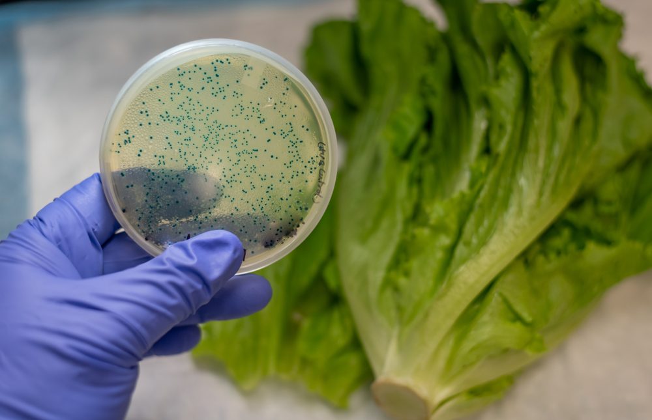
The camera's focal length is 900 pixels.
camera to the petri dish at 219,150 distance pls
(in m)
About 0.342 m.
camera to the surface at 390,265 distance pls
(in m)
About 0.396 m.
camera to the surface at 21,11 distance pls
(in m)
About 0.506 m.
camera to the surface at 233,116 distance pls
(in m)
About 0.341 m.
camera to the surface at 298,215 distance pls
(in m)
About 0.358 m.
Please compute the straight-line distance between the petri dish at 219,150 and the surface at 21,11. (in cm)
~22.7 cm
